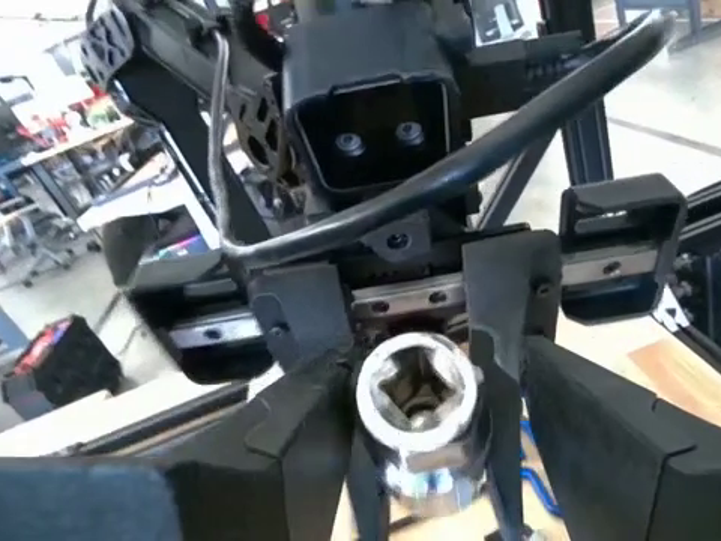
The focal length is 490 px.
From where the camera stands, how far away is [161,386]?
0.714 metres

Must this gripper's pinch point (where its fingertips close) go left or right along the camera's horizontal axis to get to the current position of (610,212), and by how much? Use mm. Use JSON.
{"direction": "right", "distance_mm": 57}

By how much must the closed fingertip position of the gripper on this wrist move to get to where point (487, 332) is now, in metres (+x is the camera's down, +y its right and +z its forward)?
(-0.002, 0.016, 0.027)

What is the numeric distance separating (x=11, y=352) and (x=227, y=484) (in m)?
4.283

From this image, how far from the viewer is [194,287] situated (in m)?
0.161

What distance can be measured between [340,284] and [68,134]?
539.5 cm

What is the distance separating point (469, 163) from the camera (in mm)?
95

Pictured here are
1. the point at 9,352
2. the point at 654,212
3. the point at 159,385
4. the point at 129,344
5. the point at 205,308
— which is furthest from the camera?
the point at 9,352

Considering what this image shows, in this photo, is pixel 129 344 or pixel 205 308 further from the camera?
pixel 129 344

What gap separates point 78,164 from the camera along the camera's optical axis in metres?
4.754

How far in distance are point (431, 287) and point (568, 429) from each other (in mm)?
84

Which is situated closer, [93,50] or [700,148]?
[93,50]

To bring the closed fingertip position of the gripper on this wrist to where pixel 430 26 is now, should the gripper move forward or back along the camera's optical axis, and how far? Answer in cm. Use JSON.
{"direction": "forward", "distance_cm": 2.6}

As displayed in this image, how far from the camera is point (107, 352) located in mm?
2629

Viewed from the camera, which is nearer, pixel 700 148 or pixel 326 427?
pixel 326 427

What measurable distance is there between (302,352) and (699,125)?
10.232ft

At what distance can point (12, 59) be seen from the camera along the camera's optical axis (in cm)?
438.8

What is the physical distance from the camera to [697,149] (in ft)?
7.526

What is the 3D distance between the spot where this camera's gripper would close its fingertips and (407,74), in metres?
0.072

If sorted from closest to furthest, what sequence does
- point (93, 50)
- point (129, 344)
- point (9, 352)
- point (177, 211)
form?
point (93, 50) < point (177, 211) < point (129, 344) < point (9, 352)

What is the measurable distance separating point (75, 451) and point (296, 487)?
0.702 m

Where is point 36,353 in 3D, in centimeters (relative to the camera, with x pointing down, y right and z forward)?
(37.4, -143.9, 228.8)

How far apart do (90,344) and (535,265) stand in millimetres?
2789

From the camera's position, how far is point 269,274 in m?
0.147

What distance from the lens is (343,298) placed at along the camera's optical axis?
5.79 inches

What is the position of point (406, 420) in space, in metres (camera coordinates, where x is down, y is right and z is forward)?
(0.029, 0.009, 0.095)

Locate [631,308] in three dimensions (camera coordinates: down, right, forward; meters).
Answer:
(0.014, 0.102, 0.174)
